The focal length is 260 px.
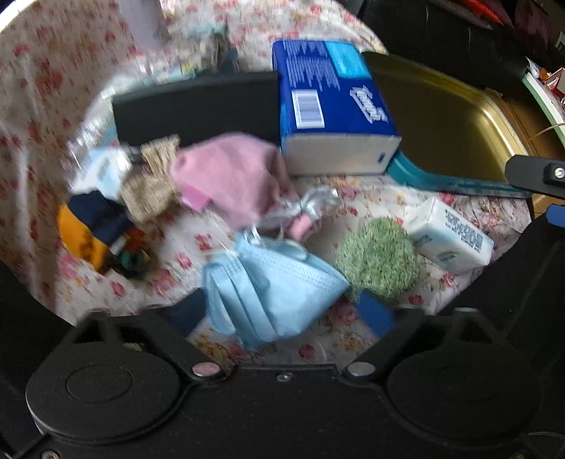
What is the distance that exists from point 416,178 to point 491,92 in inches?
57.48

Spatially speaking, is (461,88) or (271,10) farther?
(271,10)

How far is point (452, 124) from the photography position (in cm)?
29.2

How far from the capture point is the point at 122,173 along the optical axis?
187 millimetres

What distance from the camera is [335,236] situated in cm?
21.5

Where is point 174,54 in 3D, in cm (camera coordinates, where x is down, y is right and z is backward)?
(-27.2, -17.0, -31.3)

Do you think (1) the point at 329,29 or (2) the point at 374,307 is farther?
(1) the point at 329,29

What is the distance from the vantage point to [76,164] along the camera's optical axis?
219mm

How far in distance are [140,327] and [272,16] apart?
50.9cm

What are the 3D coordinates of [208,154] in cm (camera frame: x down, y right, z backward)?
(-5.0, -4.9, -16.1)

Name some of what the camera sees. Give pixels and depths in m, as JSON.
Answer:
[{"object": "black box", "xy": [198, 110], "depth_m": 0.208}, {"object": "pale blue mask", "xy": [269, 297], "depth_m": 0.149}, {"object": "green fuzzy ball", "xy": [378, 258], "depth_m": 0.163}, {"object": "gold tin", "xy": [442, 120], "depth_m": 0.288}, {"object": "pink cloth", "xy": [230, 177], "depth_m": 0.157}, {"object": "blue tissue pack", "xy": [332, 106], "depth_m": 0.187}]

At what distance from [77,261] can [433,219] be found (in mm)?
309

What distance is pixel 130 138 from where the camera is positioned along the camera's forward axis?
0.213 m

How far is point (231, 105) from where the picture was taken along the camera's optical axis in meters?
0.209

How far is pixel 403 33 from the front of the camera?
760mm

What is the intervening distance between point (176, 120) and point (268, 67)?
0.519ft

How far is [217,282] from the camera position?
0.482 feet

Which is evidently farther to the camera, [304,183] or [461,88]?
[461,88]
